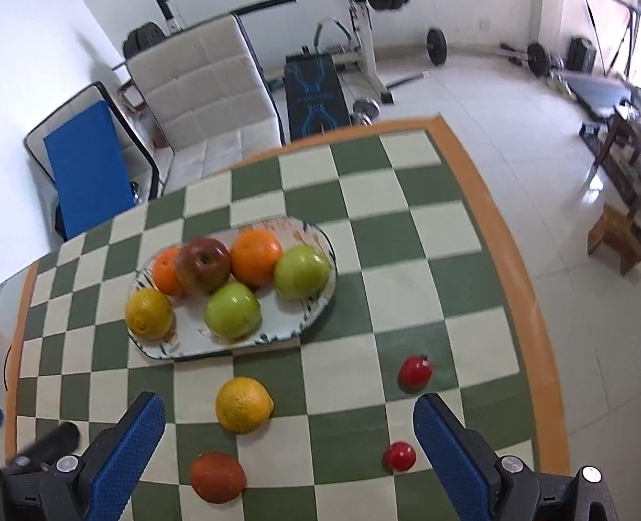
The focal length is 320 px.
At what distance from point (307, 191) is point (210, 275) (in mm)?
192

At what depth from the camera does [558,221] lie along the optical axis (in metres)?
1.153

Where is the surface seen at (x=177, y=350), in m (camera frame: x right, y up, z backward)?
(-0.164, -0.102, -0.336)

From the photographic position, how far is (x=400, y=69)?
186.3 cm

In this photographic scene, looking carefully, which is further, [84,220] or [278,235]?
[84,220]

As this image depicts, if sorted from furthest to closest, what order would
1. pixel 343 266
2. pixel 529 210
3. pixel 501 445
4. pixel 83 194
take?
1. pixel 529 210
2. pixel 83 194
3. pixel 343 266
4. pixel 501 445

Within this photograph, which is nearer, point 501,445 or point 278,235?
point 501,445

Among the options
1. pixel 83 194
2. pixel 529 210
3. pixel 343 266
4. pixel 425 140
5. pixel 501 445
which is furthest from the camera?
pixel 529 210

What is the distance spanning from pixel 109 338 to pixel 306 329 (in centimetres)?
29.2

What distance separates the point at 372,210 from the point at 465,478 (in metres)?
0.364

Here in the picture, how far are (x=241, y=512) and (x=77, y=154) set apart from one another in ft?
3.660

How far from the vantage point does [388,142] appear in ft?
1.538

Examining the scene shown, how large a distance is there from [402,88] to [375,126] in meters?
1.560

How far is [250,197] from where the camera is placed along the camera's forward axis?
0.457 meters

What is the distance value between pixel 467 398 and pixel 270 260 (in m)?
0.253

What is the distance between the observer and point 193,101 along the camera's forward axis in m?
0.935

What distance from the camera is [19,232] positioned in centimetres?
74.0

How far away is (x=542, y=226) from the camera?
115.2 centimetres

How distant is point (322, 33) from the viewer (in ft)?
5.471

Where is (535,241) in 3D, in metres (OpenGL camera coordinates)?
(0.890, 0.108, -1.122)

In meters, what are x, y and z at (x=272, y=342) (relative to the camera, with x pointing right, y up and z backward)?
(-0.048, -0.082, -0.316)

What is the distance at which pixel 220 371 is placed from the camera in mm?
337
